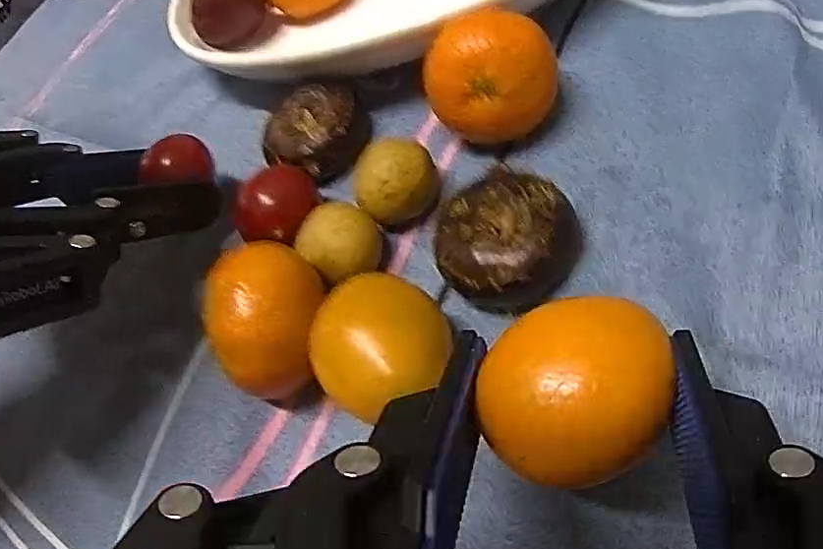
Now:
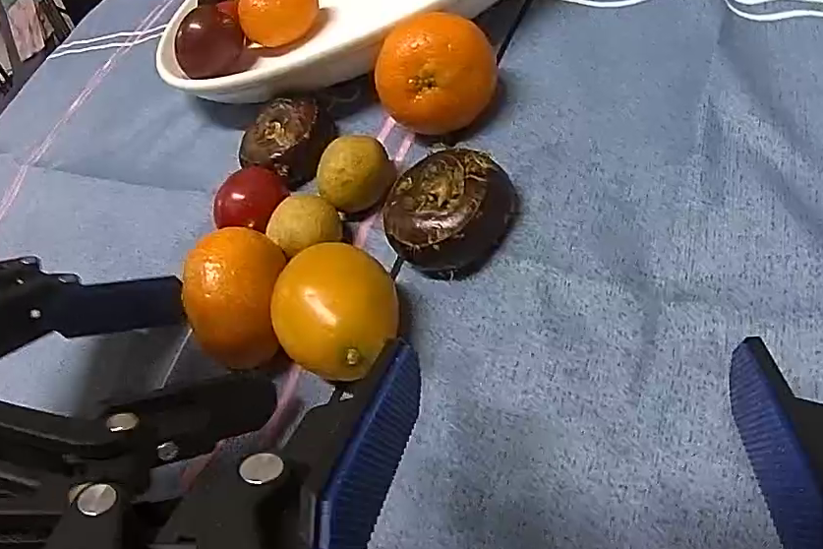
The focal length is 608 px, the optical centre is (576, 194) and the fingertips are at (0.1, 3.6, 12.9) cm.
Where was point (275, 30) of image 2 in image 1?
out of view
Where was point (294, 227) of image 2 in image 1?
[330, 244]
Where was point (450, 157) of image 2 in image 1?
[512, 182]
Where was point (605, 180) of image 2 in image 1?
[673, 217]
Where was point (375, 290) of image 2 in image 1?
[431, 338]
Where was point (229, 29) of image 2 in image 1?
out of view
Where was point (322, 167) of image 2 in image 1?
[360, 172]
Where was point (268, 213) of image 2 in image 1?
[299, 220]
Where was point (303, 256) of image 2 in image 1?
[348, 289]
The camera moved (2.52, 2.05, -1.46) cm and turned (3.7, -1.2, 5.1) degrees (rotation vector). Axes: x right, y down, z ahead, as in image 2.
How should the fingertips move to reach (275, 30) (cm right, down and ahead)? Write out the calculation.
In image 1: out of view, so can't triangulate
Depth: about 27.4 cm
Right of the camera: about -15.3 cm
Down from the camera: about -8.3 cm
From the fingertips = (right, down, depth) - fingertips = (-15.3, -8.3, 27.4) - (0.1, 3.6, 12.9) = (-15.4, -11.9, 14.5) cm
Is that point where the fingertips would close? no
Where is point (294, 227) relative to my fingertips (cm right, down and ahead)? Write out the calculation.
In image 1: (330, 244)
Lens distortion: noticeable, but triangulation still works here
Corrected for the turn = (330, 244) rotated by (-3.7, 1.2, -5.1) degrees = (350, 304)
Shift in y = 304 - 227 = 77 px
Pixels from centre = 304 - 194 = 110 px
Depth = (focal length * move down - pixels from centre * move ahead) / shift = (608 * 2.05 - 110 * (-1.46)) / 77 = (1246.4 - (-160.6)) / 77 = 1407 / 77 = 18.3 cm
Right of the camera: about -9.2 cm
Down from the camera: about 1.1 cm
From the fingertips = (right, down, depth) - fingertips = (-9.2, 1.1, 18.3) - (0.1, 3.6, 12.9) = (-9.3, -2.5, 5.4) cm
Is that point where the fingertips would close? no
